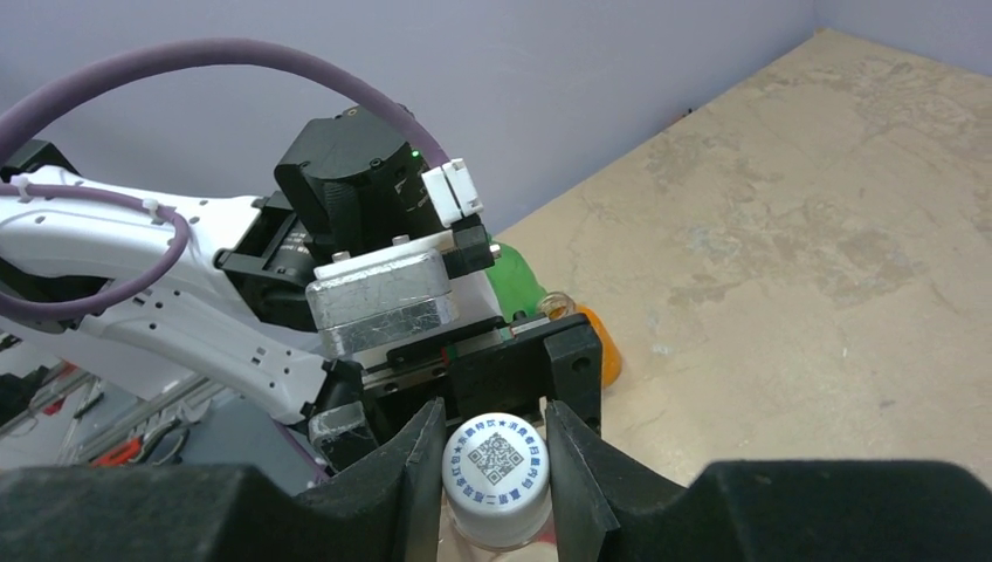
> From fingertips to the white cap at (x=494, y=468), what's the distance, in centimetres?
roughly 1.9 centimetres
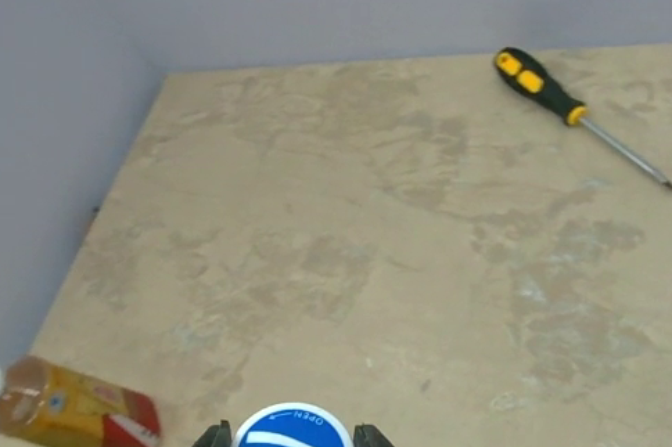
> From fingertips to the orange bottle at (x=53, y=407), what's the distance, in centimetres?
roughly 37.5 centimetres
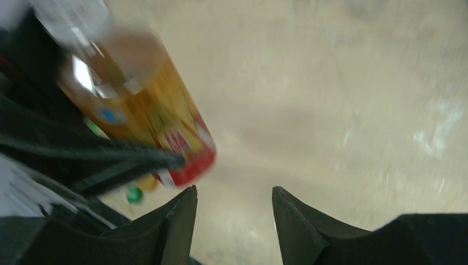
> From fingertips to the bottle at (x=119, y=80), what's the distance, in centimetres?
roughly 9.4 centimetres
